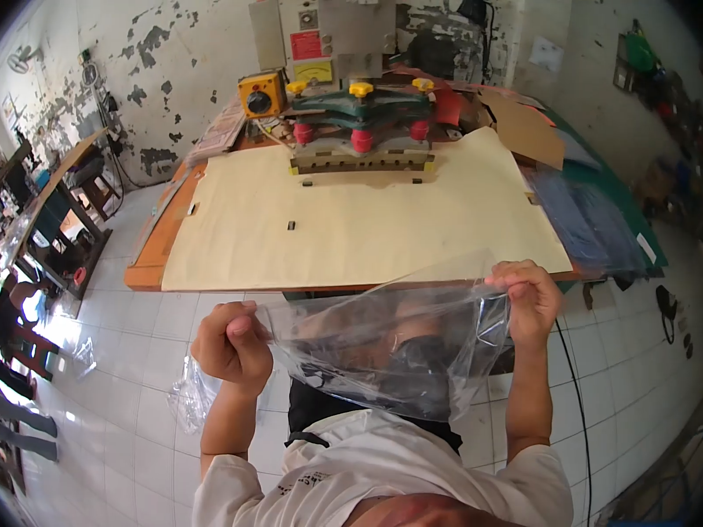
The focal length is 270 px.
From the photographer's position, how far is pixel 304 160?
0.540 m

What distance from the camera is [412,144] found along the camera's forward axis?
0.500 meters

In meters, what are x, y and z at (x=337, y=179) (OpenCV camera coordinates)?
(-0.034, -0.206, 0.648)

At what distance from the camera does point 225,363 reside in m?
0.199

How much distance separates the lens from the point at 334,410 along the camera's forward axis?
0.521 metres

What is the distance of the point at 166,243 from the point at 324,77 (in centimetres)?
60.9

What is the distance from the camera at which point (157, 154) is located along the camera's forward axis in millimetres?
2248

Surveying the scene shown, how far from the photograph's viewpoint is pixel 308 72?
0.607 m

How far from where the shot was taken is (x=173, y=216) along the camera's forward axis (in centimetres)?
62.4

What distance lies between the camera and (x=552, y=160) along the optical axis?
62.2cm

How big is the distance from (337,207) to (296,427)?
21.03 inches

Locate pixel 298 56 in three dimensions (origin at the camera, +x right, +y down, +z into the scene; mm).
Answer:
(-142, -560, 569)

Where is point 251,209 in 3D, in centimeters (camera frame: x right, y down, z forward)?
(-23.2, -12.6, 59.7)

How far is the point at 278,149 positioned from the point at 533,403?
33.89 inches

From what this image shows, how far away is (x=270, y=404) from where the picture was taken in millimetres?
1165

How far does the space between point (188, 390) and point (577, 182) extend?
190.2cm
